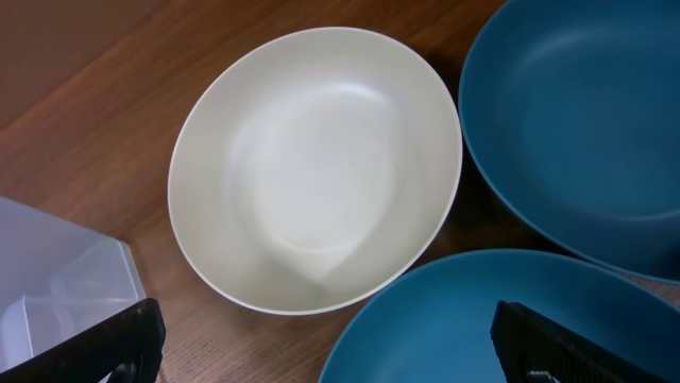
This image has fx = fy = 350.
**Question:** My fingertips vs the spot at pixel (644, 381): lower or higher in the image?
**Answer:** higher

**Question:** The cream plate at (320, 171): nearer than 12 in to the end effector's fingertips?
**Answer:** yes

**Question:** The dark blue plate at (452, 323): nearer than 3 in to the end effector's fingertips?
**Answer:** no

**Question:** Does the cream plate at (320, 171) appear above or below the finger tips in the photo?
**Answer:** above

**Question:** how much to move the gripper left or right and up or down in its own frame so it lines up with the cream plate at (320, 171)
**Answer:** left by 0.6 in and down by 1.1 in

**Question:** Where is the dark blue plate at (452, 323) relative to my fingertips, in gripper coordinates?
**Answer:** right by 2.7 in, down by 3.4 in and forward by 3.3 in

